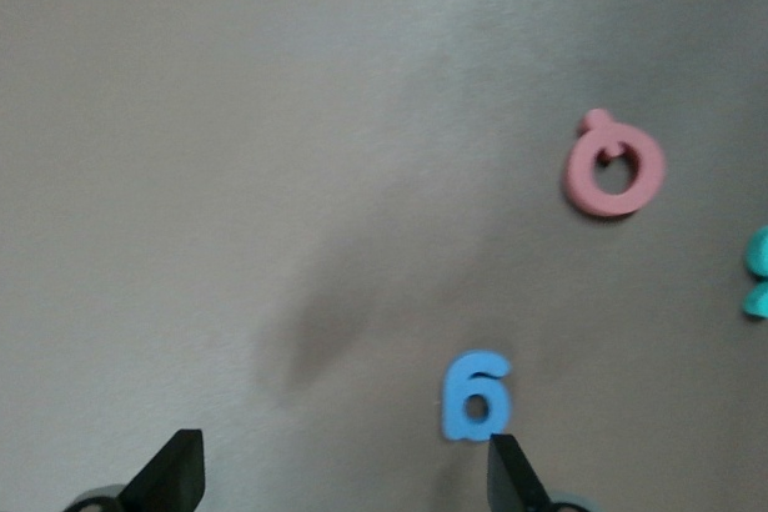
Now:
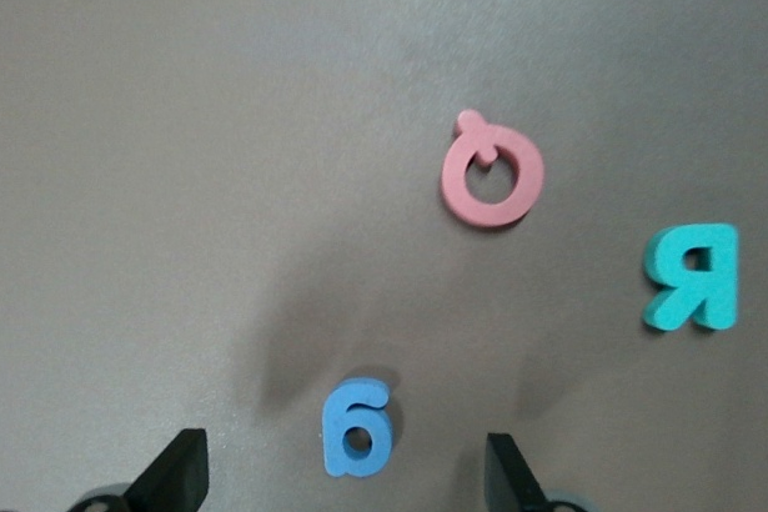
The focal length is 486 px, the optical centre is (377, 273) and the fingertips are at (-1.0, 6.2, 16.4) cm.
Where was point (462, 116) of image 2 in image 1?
[590, 114]
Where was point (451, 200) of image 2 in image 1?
[577, 189]
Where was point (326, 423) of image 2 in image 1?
[448, 390]
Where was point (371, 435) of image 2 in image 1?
[491, 401]
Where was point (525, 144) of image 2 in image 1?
[647, 142]
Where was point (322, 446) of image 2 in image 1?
[440, 412]
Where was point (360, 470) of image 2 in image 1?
[478, 434]
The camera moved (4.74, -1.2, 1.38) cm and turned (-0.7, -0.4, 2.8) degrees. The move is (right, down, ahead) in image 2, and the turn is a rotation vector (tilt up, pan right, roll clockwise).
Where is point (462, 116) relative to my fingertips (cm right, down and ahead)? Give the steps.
In image 1: (590, 114)
Lens distortion: small
With the camera's turn undone = (590, 114) rotated by (0.7, 0.4, -2.8) degrees = (587, 97)
Shift in x = 587 - 462 = 125 px
Pixels from centre = 587 - 377 = 210 px
Depth = (focal length * move right - pixels from centre * move ahead) / shift = (486 * 4.74 - 210 * 1.38) / 125 = (2303.64 - 289.8) / 125 = 2013.84 / 125 = 16.1 cm
Right of the camera = (x - centre x) * depth / focal length = (462 - 377) * 16.1 / 486 = 2.8 cm
Down from the camera = (y - centre y) * depth / focal length = (116 - 273) * 16.1 / 486 = -5.2 cm
Offset = (right, down, depth) - fingertips = (2.8, -5.2, 16.1) - (-1.0, 6.2, 16.4) = (3.8, -11.4, -0.3) cm
Between the fingers? no
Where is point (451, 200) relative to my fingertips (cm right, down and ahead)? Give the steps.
In image 1: (577, 189)
Lens distortion: small
With the camera's turn undone = (577, 189) rotated by (0.7, 0.4, -2.8) degrees = (577, 173)
Shift in x = 577 - 451 = 126 px
Pixels from centre = 577 - 377 = 200 px
Depth = (focal length * move right - pixels from centre * move ahead) / shift = (486 * 4.74 - 200 * 1.38) / 126 = (2303.64 - 276) / 126 = 2027.64 / 126 = 16.1 cm
Right of the camera = (x - centre x) * depth / focal length = (451 - 377) * 16.1 / 486 = 2.5 cm
Down from the camera = (y - centre y) * depth / focal length = (200 - 273) * 16.1 / 486 = -2.4 cm
Offset = (right, down, depth) - fingertips = (2.5, -2.4, 16.1) - (-1.0, 6.2, 16.4) = (3.5, -8.6, -0.3) cm
Between the fingers? no
